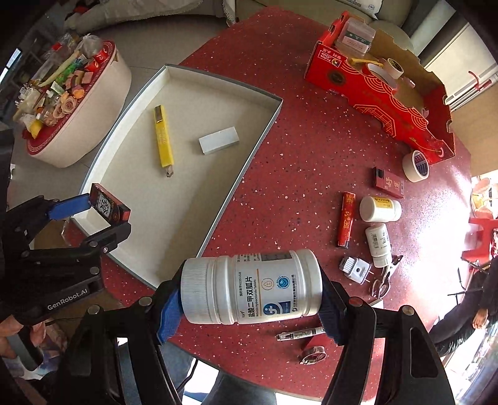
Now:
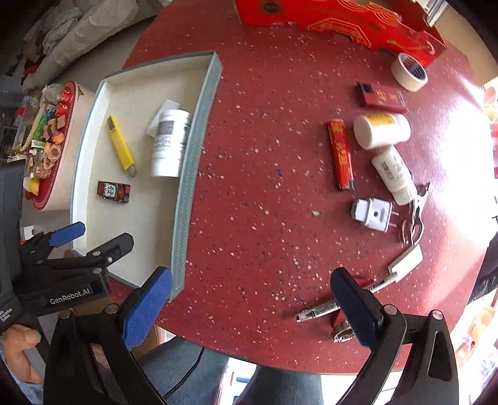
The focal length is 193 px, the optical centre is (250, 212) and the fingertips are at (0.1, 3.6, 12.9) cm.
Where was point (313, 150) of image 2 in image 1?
[327, 210]
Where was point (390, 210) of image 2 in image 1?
[368, 270]
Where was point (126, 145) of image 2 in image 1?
[170, 143]
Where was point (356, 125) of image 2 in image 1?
[364, 201]
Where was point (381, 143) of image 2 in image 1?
[377, 219]
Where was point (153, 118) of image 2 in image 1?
[204, 130]
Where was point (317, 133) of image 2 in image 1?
[333, 198]
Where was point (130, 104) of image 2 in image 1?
[183, 103]
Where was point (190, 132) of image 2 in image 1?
[246, 163]
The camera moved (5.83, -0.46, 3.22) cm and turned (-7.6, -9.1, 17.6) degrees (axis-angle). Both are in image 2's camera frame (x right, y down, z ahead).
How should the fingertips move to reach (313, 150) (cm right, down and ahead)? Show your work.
Match in image 1: (327, 210)
Lens distortion: small
Corrected for the turn = (327, 210) rotated by (7.6, 9.1, -17.6) degrees = (358, 153)
Parallax in x = 358 − 313 = 45 px
Pixels from centre = 358 − 250 = 108 px
Depth = (focal length × move right − pixels from centre × move ahead) ÷ parallax = (193 × 5.83 − 108 × 3.22) ÷ 45 = (1125.19 − 347.76) ÷ 45 = 777.43 ÷ 45 = 17.3 cm
Right of the camera ≈ 6.2 cm
Down from the camera ≈ -6.1 cm
Offset = (right, down, depth) − fingertips = (6.2, -6.1, 17.3) − (0.1, 3.6, 12.9) = (6.1, -9.7, 4.4) cm
Is that point where the fingertips would close? no
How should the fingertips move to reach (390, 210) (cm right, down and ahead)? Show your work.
Match in image 1: (368, 270)
Lens distortion: too large to triangulate
Depth by eye ≈ 14.9 cm
Right of the camera ≈ 13.3 cm
Down from the camera ≈ -0.2 cm
Offset = (right, down, depth) − fingertips = (13.3, -0.2, 14.9) − (0.1, 3.6, 12.9) = (13.2, -3.8, 2.0) cm
Is that point where the fingertips would close? no
